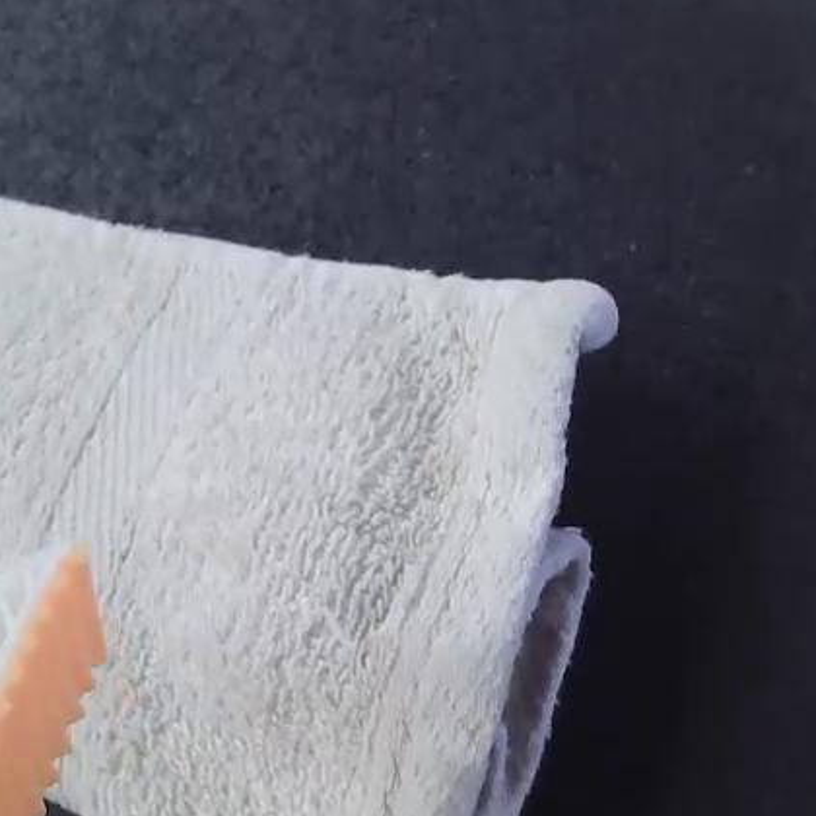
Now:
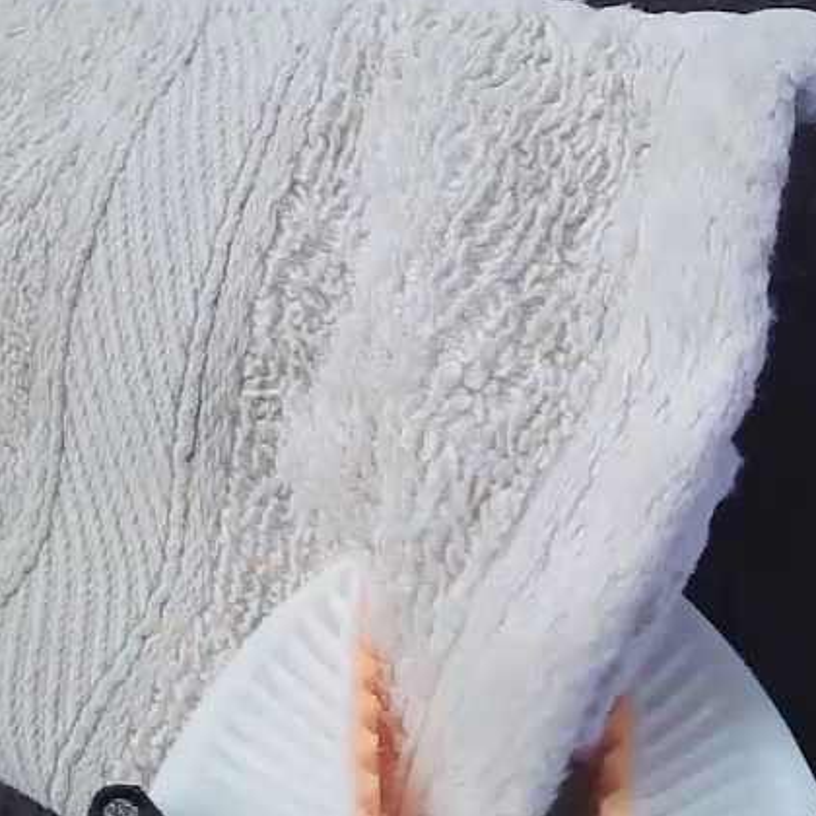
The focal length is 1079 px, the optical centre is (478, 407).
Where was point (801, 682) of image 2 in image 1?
[605, 695]
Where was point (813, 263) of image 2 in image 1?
[604, 416]
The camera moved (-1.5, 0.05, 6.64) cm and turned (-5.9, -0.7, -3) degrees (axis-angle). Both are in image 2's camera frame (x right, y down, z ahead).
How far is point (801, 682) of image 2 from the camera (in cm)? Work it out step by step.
Match in image 1: (605, 695)
Lens distortion: too large to triangulate
Depth by eye: about 11.3 cm
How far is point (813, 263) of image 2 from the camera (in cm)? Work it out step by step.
Match in image 1: (604, 416)
Lens distortion: too large to triangulate
Depth by eye: about 12.1 cm
